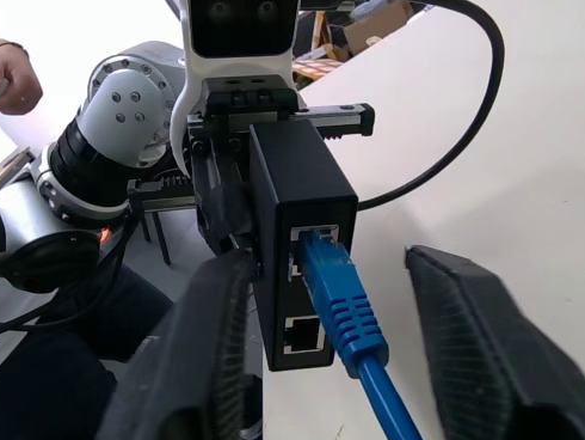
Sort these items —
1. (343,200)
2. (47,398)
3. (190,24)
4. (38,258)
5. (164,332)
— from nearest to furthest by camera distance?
(164,332) → (343,200) → (190,24) → (38,258) → (47,398)

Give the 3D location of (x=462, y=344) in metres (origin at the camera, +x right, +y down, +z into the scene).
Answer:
(0.026, 0.019, 0.072)

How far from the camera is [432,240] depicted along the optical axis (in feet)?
0.947

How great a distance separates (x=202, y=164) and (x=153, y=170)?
5.64 inches

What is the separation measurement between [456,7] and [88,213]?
0.242m

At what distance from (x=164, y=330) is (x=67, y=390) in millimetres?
786

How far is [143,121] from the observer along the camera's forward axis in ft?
0.860

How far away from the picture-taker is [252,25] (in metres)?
0.167

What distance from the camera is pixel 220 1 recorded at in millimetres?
156

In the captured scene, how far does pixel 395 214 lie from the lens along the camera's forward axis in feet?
1.074

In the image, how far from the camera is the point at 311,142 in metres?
0.136

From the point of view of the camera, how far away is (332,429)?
0.772 ft

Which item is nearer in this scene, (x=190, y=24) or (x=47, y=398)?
(x=190, y=24)

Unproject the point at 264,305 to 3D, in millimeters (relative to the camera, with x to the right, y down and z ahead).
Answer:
(-8, 25, 138)

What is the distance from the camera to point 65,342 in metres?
0.759

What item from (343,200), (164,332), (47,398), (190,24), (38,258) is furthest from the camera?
(47,398)

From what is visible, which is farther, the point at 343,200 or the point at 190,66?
the point at 190,66

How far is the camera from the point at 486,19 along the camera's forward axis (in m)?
0.220

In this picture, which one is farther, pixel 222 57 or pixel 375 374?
pixel 222 57

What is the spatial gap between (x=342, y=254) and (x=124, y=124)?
0.638 ft

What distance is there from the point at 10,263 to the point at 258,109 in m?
0.221

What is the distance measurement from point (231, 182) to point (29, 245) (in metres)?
0.213

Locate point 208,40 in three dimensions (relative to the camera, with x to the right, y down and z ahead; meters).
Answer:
(-0.030, -0.064, 0.168)
